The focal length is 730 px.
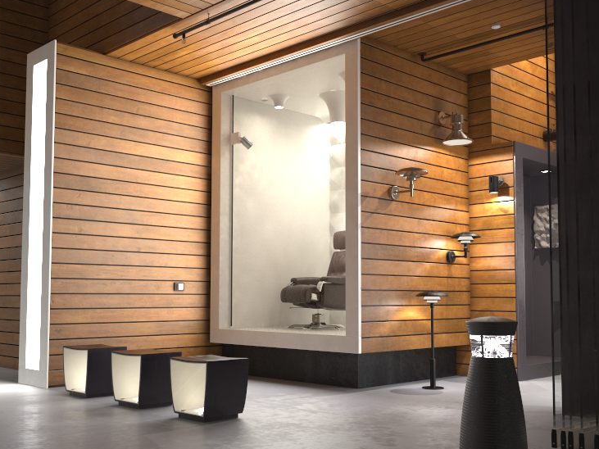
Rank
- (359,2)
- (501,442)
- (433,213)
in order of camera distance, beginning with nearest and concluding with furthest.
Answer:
1. (501,442)
2. (359,2)
3. (433,213)

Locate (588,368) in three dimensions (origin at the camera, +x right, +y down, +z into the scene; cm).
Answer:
(149, 74, 372)

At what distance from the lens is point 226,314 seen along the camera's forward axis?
7.45 meters

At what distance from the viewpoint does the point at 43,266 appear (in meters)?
6.39

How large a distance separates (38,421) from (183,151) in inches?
139

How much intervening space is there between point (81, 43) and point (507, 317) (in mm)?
4945

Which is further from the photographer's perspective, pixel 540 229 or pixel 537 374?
pixel 540 229

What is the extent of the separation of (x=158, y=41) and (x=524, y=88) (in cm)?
389

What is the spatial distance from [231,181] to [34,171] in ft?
6.43

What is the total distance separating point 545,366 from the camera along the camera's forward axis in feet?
23.8

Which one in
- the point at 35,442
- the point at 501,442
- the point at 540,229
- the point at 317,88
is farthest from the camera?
the point at 540,229

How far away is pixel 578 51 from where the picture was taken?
385cm

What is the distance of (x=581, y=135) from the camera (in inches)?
150

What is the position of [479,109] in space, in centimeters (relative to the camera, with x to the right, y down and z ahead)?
(182, -116, 739)

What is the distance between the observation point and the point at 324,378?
655 cm

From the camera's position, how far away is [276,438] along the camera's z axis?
4052 millimetres

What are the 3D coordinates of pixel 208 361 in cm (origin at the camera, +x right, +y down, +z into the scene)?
(-57, 86, 454)

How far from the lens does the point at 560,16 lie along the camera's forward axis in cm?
395

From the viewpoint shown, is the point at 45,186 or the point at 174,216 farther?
the point at 174,216

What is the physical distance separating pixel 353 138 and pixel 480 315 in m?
2.31

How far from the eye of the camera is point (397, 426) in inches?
175

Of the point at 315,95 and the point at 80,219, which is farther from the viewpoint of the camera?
the point at 315,95

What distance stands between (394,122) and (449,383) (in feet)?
8.02
